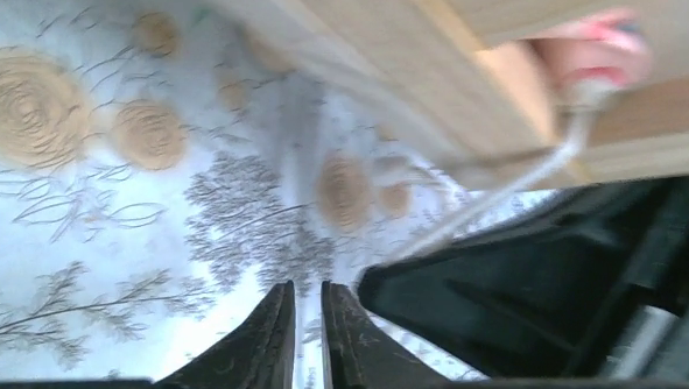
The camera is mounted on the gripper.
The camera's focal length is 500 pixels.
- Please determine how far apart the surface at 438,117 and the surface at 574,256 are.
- 77 mm
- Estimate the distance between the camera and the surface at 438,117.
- 140 mm
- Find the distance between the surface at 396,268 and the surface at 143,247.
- 94 mm
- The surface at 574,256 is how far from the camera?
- 175 mm
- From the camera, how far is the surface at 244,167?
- 215 mm
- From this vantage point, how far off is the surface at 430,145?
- 155 mm
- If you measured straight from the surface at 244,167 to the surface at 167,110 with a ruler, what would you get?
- 40 mm
